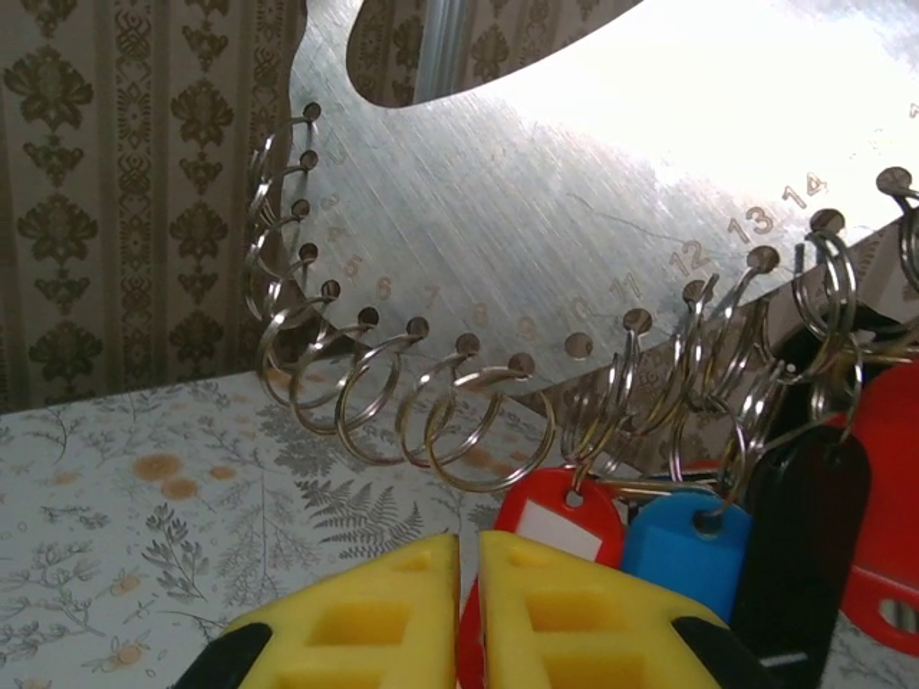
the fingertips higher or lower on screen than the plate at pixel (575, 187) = lower
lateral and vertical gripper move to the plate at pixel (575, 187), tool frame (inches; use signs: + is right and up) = (0.7, 2.2)
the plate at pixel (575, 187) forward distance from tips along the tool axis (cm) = 2.3
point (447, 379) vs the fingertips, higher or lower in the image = higher
